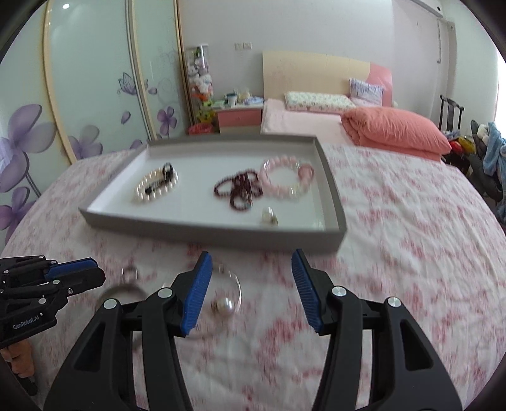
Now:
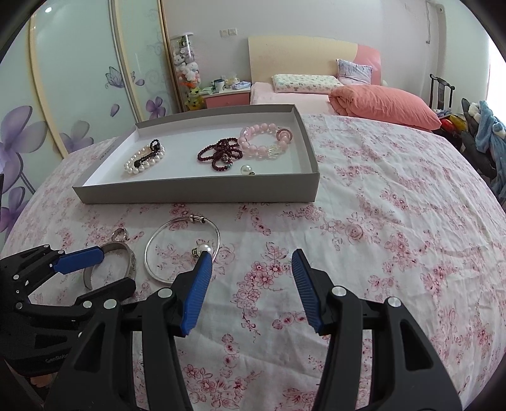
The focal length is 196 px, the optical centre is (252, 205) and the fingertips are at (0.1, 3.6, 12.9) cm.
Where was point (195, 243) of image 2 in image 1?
[214, 294]
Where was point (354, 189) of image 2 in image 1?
[376, 238]
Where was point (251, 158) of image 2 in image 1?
[271, 198]
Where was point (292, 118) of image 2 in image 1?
[313, 151]
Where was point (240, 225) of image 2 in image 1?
[261, 277]
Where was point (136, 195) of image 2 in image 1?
[147, 230]
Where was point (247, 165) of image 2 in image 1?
[269, 206]
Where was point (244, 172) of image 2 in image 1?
[265, 216]
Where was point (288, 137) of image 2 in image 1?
[310, 175]
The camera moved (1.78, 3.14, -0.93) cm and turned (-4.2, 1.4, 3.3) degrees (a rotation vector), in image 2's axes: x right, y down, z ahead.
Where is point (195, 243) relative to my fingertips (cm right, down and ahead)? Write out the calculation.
In image 1: (214, 294)
Lens distortion: too large to triangulate
Depth ≈ 16.2 cm
Right of the camera ≈ -4.9 cm
Down from the camera ≈ 3.3 cm
From the fingertips = (right, down, depth) − fingertips = (-4.9, 3.3, 16.2) − (0.1, 3.6, 12.9) = (-5.0, -0.3, 3.3) cm
Between the fingers? no
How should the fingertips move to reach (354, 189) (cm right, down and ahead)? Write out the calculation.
In image 1: (376, 238)
Lens distortion: too large to triangulate
Depth ≈ 19.1 cm
Right of the camera ≈ 11.1 cm
Down from the camera ≈ -1.7 cm
From the fingertips = (right, down, depth) − fingertips = (11.1, -1.7, 19.1) − (0.1, 3.6, 12.9) = (11.0, -5.3, 6.2) cm
Between the fingers? no
